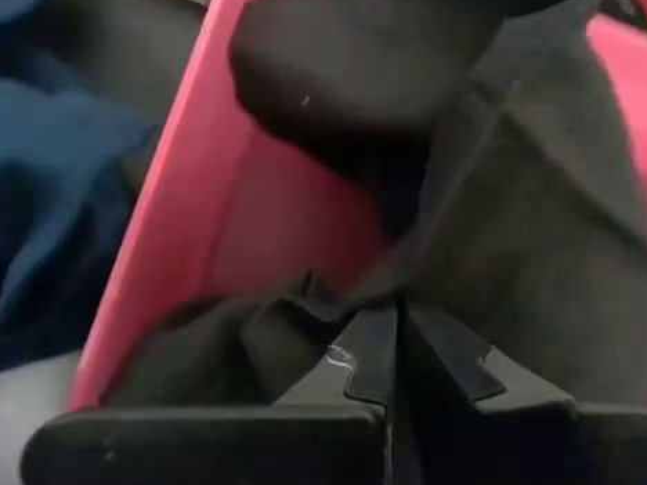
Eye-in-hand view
### Find the distance between the pink basket at [268, 213] and the camera. Answer in centimeters. Answer in a sentence.
The distance between the lens and the pink basket at [268, 213] is 15.6 centimeters.

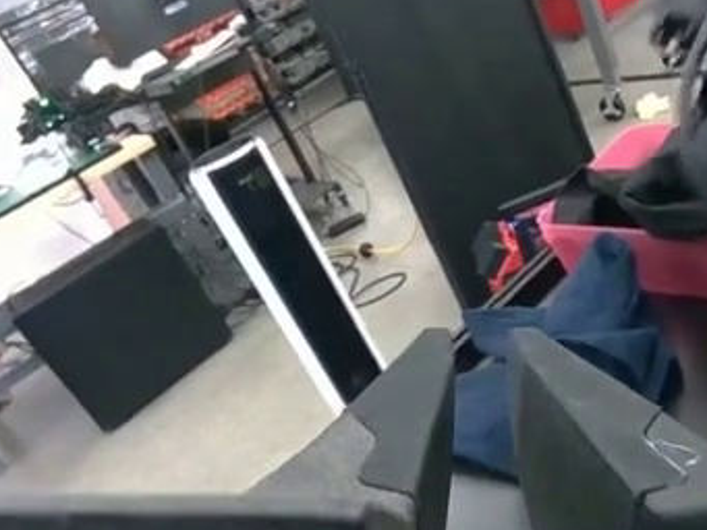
### Find the distance between the navy towel at [581, 326] and the camera. Answer in centimeters. Answer in a sentence.
The distance between the lens and the navy towel at [581, 326] is 47.8 centimeters.

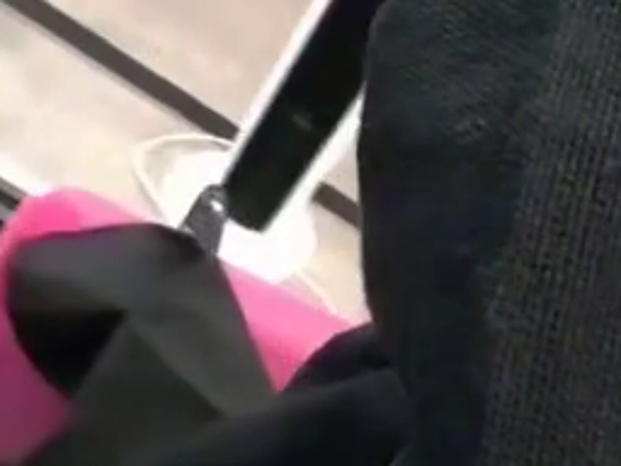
### Find the distance between pixel [413, 44] and the camera. Answer in centimeters. Answer in a sentence.
The distance between the lens and pixel [413, 44] is 8.1 centimeters.

